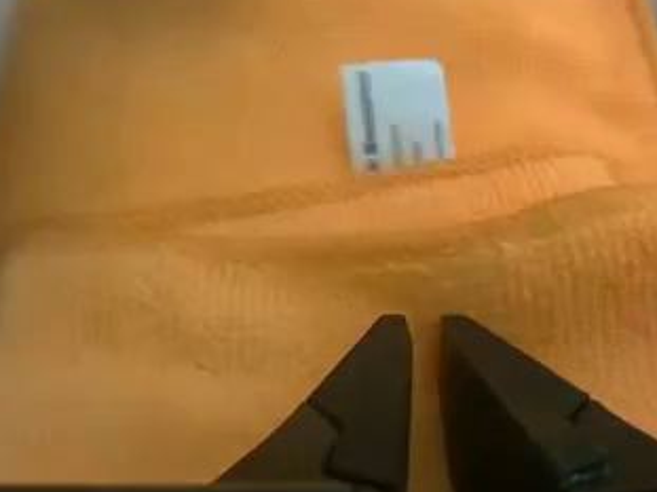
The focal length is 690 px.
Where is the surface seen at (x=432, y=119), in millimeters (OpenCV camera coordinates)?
(20, -25, 132)

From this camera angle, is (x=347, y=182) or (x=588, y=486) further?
(x=347, y=182)

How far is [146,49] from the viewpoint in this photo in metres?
0.151

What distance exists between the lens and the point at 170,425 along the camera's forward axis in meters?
0.106

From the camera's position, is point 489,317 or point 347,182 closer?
point 489,317

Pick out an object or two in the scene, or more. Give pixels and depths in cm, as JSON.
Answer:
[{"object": "small white tag", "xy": [398, 112], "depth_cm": 13.2}]

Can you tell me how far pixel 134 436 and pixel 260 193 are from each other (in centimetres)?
4.9

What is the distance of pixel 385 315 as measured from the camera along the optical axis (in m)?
0.105

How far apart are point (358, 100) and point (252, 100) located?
2.4 cm

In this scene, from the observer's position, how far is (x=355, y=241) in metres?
0.122

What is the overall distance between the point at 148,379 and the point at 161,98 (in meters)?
0.062

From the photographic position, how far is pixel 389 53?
5.76 inches

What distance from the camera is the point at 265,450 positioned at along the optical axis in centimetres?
6.5

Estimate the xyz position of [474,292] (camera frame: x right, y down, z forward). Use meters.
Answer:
(0.024, 0.008, 0.112)

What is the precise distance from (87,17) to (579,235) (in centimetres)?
11.7

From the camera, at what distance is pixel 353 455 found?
0.206 feet

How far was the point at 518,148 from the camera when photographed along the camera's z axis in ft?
0.433

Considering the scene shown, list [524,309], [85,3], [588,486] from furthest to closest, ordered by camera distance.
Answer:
[85,3]
[524,309]
[588,486]
